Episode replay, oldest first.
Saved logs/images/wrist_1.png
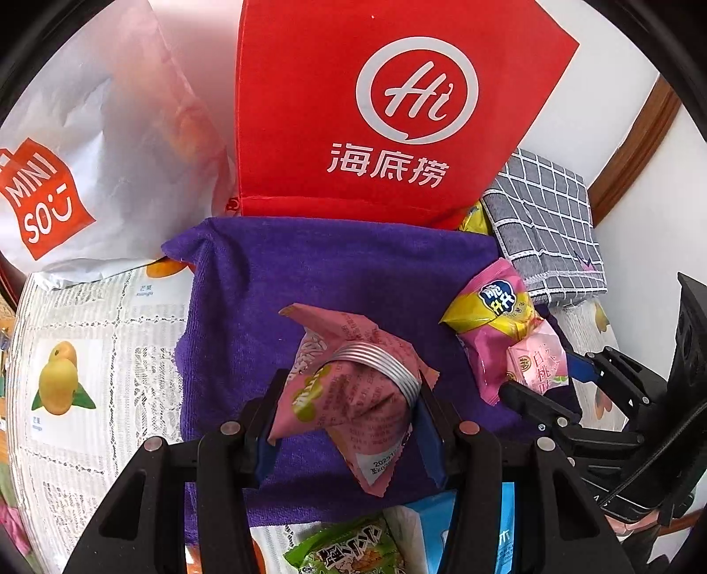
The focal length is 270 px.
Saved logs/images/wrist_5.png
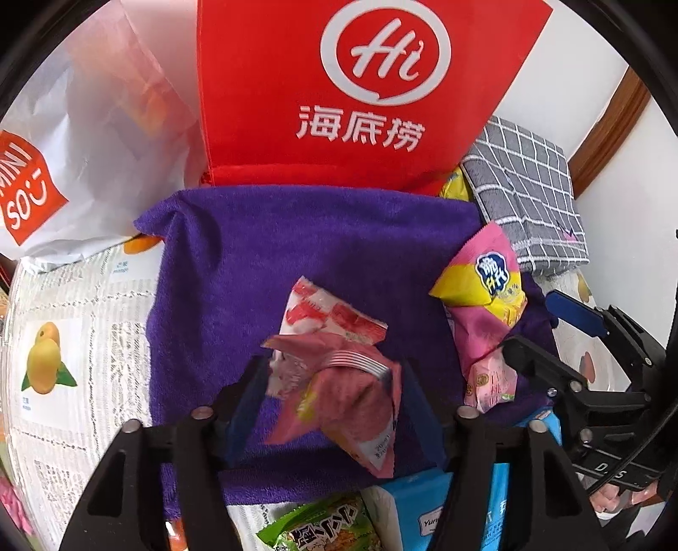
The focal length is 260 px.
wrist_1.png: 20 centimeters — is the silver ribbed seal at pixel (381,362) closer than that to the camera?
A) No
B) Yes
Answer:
B) Yes
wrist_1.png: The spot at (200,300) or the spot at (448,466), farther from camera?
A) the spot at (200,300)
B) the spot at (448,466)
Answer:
A) the spot at (200,300)
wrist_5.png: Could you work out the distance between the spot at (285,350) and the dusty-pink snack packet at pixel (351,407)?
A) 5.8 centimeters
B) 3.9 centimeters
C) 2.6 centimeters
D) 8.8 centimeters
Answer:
B) 3.9 centimeters
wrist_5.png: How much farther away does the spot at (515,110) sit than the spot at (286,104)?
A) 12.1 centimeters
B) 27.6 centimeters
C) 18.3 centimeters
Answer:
A) 12.1 centimeters
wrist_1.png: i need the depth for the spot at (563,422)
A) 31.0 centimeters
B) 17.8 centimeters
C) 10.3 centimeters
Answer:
C) 10.3 centimeters
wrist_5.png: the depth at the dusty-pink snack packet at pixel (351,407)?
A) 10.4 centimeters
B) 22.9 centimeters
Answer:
A) 10.4 centimeters
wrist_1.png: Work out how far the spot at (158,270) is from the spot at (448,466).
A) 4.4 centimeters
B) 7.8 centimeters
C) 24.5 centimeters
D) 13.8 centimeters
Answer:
C) 24.5 centimeters
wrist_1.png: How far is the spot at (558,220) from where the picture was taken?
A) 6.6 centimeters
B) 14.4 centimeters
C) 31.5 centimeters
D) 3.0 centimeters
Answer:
C) 31.5 centimeters
